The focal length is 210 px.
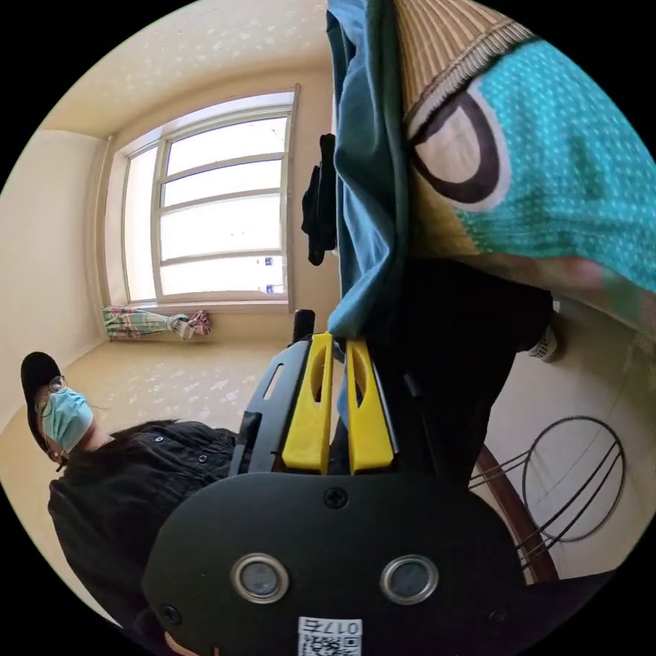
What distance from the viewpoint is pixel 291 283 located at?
1.399 meters

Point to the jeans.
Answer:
(364, 166)

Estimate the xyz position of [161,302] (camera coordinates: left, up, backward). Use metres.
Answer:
(1.549, 0.257, -1.547)

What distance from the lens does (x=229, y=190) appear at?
4.246 ft

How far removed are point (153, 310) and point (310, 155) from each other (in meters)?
1.718

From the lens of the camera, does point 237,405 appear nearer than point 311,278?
Yes

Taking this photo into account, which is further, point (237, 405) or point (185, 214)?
point (185, 214)

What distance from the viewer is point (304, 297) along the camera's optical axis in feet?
4.738

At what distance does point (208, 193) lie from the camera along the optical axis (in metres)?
1.292

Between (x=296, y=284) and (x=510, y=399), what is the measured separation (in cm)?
135.6

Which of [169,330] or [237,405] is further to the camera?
[169,330]

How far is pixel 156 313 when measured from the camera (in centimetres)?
141.9

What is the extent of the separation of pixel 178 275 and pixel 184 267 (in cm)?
10.3

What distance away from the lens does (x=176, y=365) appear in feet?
3.706

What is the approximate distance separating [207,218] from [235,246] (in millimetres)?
368

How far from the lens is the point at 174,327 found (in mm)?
1287

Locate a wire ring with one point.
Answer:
(576, 478)

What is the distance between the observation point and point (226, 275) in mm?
1510

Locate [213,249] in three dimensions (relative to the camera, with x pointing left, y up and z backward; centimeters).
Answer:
(91.7, 63.9, -144.7)
